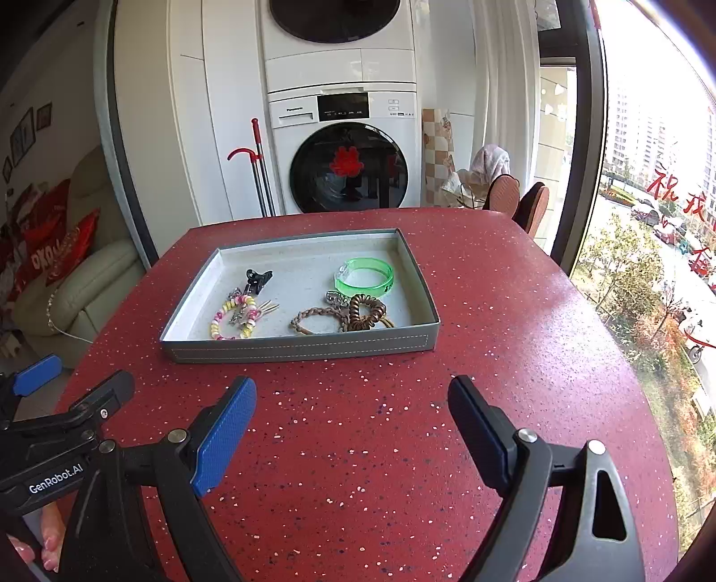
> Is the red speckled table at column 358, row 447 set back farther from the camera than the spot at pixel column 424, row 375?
no
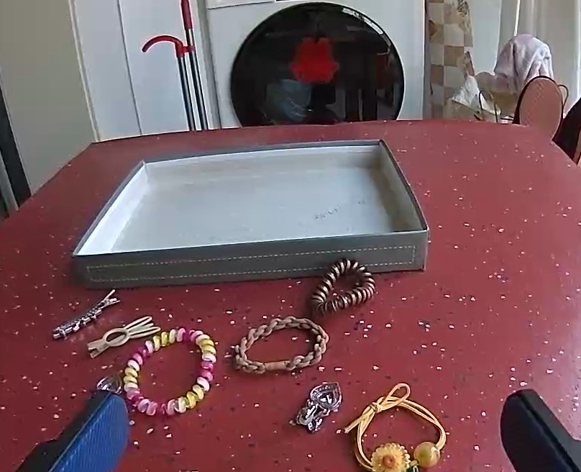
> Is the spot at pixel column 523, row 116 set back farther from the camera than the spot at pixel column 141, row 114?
no
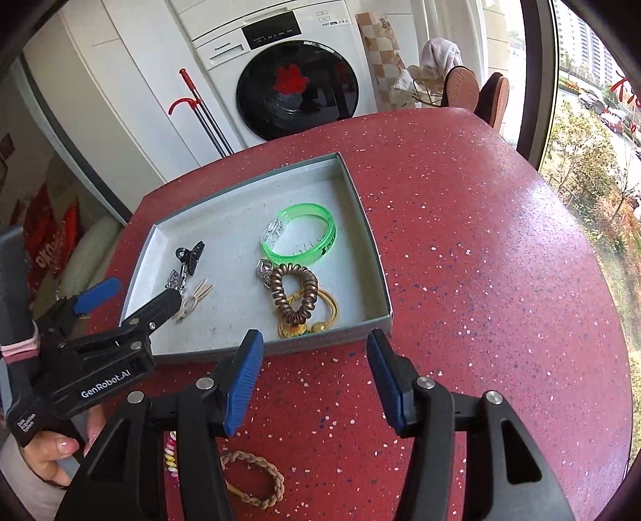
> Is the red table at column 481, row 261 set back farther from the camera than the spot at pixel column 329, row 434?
yes
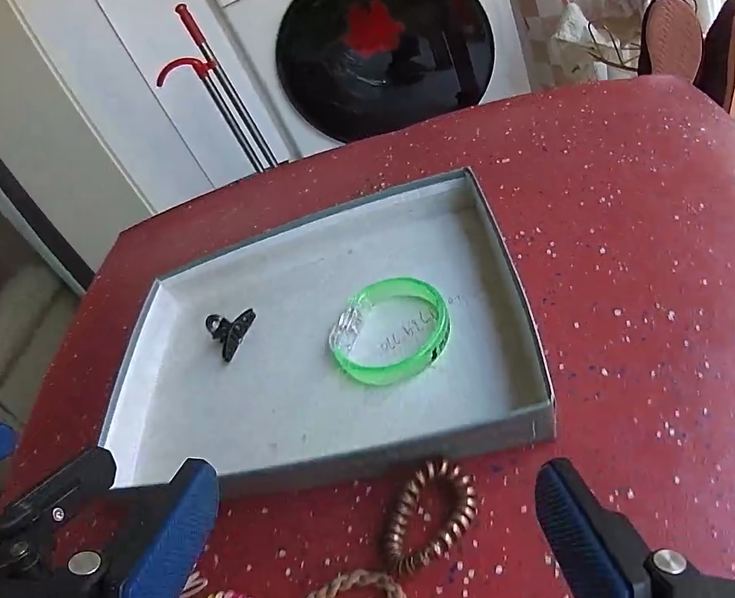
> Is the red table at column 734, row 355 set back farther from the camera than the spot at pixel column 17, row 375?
no
